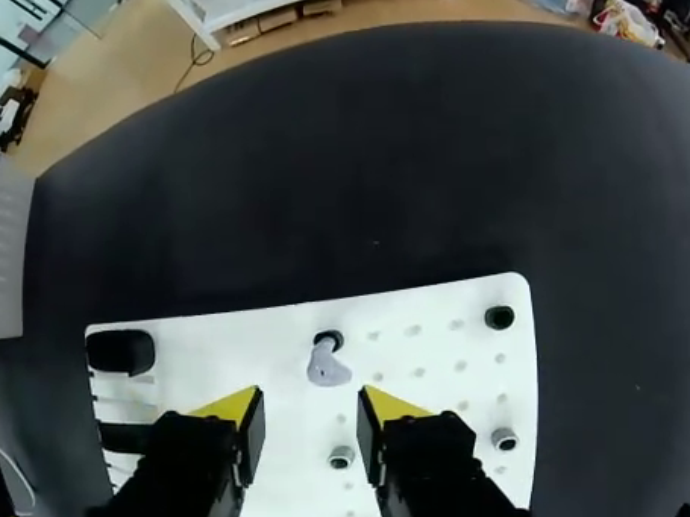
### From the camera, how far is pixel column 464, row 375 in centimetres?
Looks like 14 centimetres.

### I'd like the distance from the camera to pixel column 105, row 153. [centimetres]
The camera is 23 centimetres from pixel column 105, row 153.

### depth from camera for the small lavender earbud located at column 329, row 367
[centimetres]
12 centimetres.

